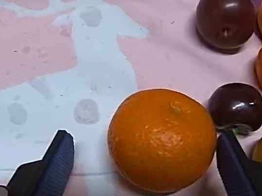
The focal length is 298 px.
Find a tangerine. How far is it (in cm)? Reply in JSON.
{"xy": [161, 139], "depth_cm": 10.5}
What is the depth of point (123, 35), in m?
0.182
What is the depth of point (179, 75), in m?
0.168
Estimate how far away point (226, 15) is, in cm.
16.6
